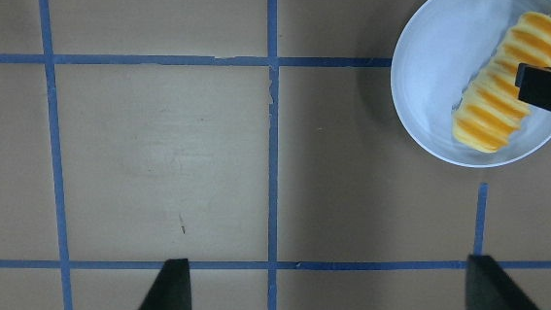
For alignment with the plate at (453,35), what lateral step should the arm take?
right by 160 mm
